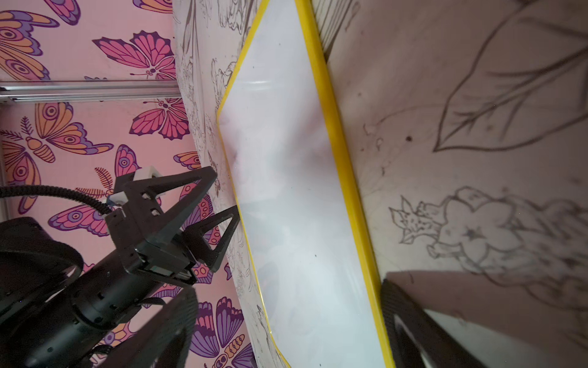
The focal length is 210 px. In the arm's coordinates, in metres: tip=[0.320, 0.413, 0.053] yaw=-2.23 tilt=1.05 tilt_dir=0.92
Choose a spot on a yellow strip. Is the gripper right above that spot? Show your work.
Yellow strip: at (358, 224)
Where the gripper would land: (351, 264)
Offset right in the picture: about 0.000 m
Offset up in the picture: about 0.026 m
Picture right, in the arm's axes = (cos(yaw), sin(yaw)) = (cos(-2.23), sin(-2.23)) = (-0.612, -0.790)
Picture up, in the arm's axes = (-sin(yaw), cos(yaw)) = (0.790, -0.612)
Move = offset right * picture right + offset up * picture up = 0.000 * (-0.612, -0.790) + 0.026 * (0.790, -0.612) = (0.021, -0.016) m
New position = tip + move = (0.320, 0.413) + (0.021, -0.016) = (0.341, 0.397) m
Length of the move = sqrt(0.021^2 + (-0.016)^2) = 0.026 m
Lined up (within 0.02 m)? 0.026 >= 0.02, so no
